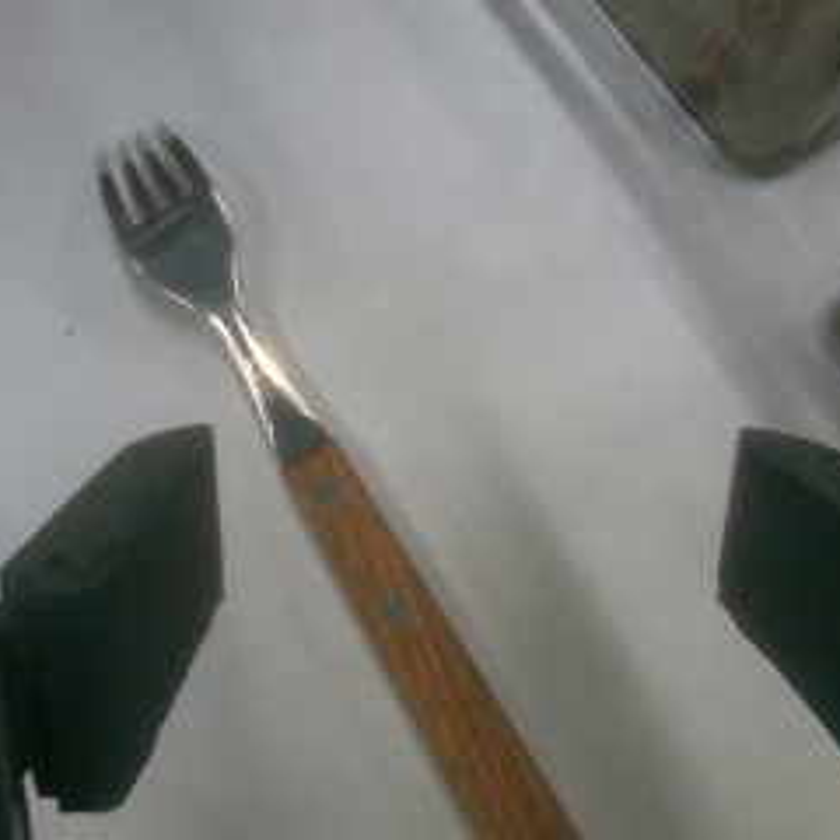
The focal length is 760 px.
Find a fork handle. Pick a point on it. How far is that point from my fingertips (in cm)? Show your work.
Where the fingertips would meet: pixel (461, 464), depth ≈ 11.2 cm
Fork handle: pixel (491, 775), depth ≈ 13.6 cm
Ahead = object depth - fingertip depth = 13.6 - 11.2 = 2.4 cm
Right of the fingertips ≈ 0.7 cm
Down from the fingertips ≈ 5.7 cm
Straight-line distance = sqrt(ahead^2 + right^2 + down^2) = sqrt(2.4^2 + 0.7^2 + 5.7^2) = 6.2 cm
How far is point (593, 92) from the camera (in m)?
0.19
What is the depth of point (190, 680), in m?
0.15
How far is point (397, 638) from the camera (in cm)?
14.5
